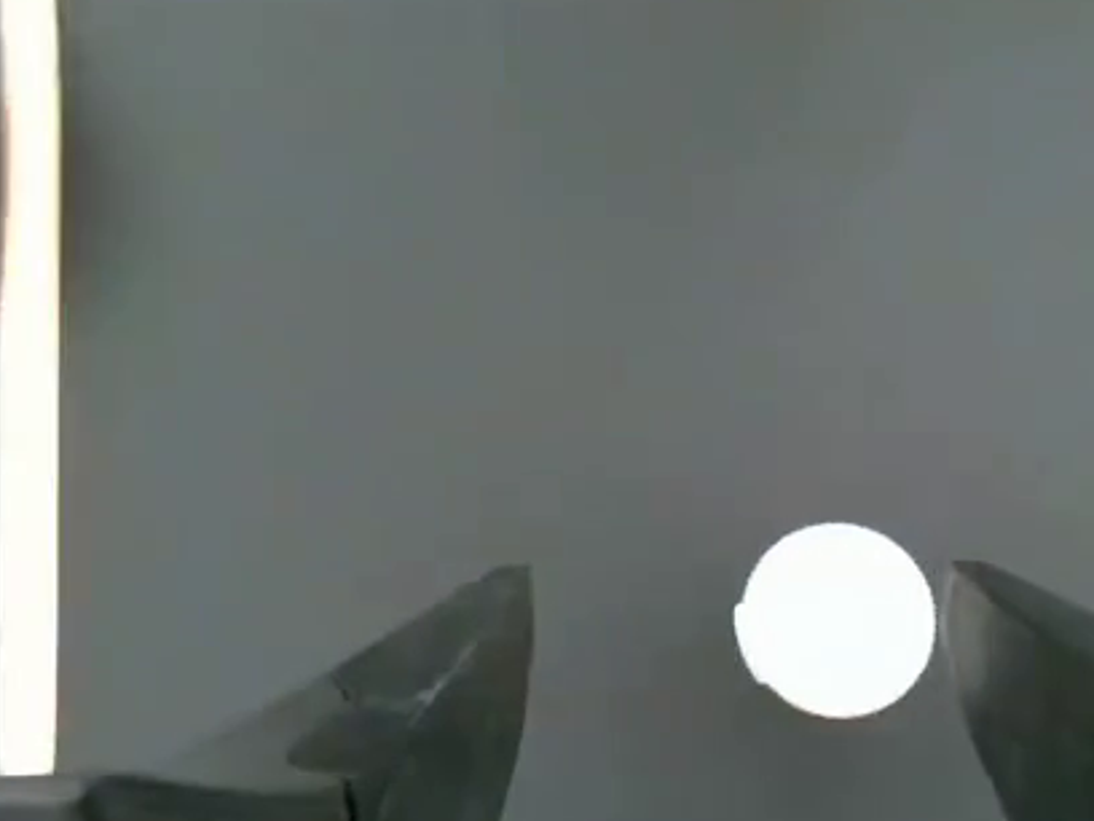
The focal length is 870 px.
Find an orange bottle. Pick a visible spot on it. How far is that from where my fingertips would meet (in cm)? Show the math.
Where the fingertips would meet: pixel (737, 595), depth ≈ 10.9 cm
Orange bottle: pixel (837, 621), depth ≈ 12.4 cm
Ahead = object depth − fingertip depth = 12.4 − 10.9 = 1.5 cm
Right of the fingertips ≈ 1.6 cm
Down from the fingertips ≈ 0.6 cm
Total distance = √(ahead² + right² + down²) = √(1.5² + 1.6² + 0.6²) = 2.3 cm
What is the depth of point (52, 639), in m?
0.208
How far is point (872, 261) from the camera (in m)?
0.194
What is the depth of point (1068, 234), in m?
0.189
